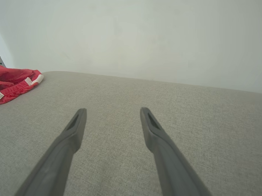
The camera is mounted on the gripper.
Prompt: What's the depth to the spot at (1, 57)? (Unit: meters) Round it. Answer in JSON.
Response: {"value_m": 0.91}

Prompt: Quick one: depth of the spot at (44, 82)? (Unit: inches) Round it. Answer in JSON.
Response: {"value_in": 17}

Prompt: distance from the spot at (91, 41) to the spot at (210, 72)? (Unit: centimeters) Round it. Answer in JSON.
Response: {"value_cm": 50}

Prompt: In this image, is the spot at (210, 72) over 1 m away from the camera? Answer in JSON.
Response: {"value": false}

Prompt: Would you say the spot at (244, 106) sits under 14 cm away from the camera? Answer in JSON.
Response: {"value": false}

